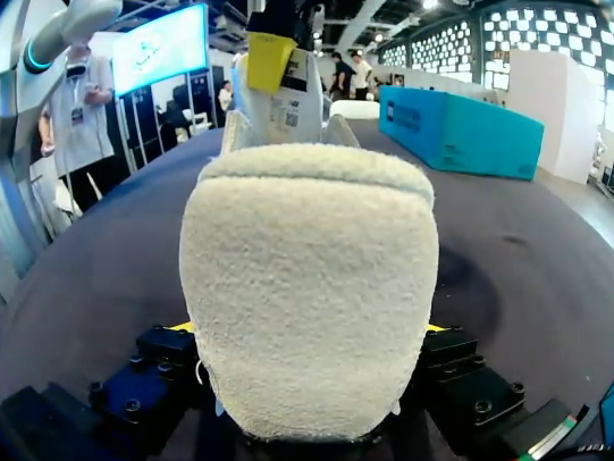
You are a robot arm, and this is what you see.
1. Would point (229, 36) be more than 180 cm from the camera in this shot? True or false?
true
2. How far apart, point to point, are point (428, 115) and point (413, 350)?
I get 42.3 cm.
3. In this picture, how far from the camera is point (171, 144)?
Estimated at 292.1 cm.
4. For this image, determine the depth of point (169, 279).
The depth is 17.5 cm.
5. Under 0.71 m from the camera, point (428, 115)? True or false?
true
